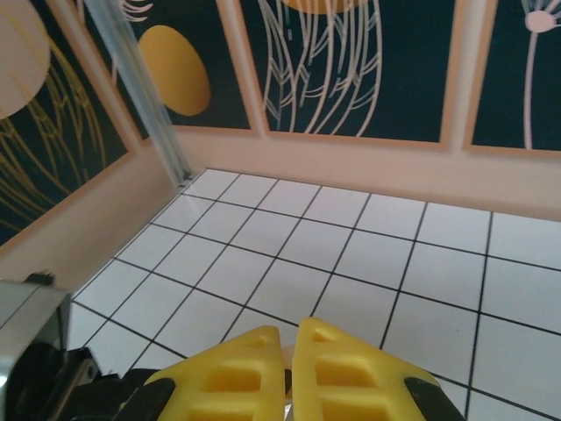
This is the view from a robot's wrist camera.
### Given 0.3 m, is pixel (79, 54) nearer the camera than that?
no

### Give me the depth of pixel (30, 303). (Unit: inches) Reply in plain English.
Pixel (30, 303) is at a depth of 4.1 in.

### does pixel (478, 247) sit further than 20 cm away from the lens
yes

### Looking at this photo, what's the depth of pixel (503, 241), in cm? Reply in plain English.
Pixel (503, 241) appears at a camera distance of 50.8 cm.

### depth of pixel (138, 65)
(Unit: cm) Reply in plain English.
The distance from the camera to pixel (138, 65) is 69.9 cm.

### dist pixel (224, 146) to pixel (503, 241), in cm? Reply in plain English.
Pixel (224, 146) and pixel (503, 241) sit about 55.2 cm from each other.

